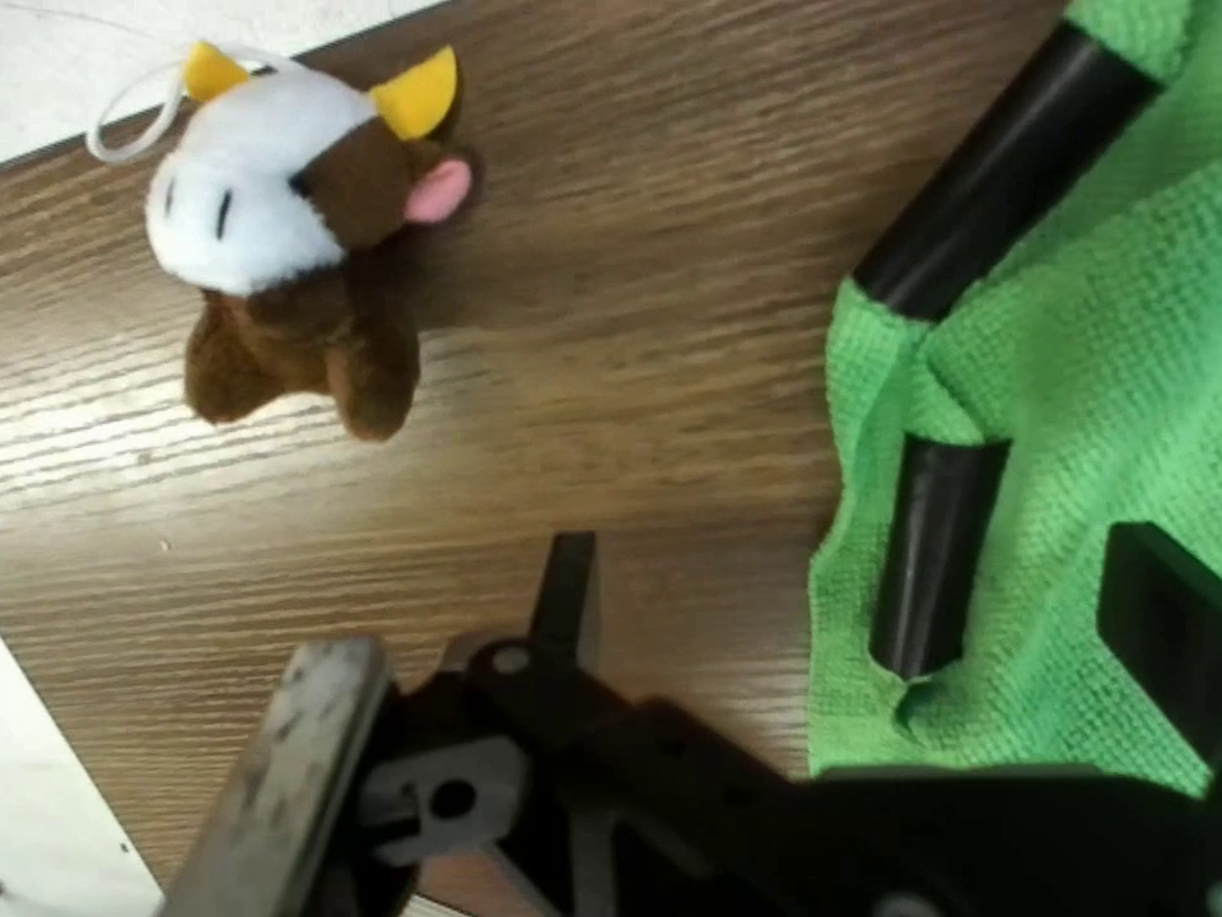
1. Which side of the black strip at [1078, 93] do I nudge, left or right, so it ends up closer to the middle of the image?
right
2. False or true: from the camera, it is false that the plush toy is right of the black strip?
true
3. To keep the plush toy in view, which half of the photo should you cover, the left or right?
right
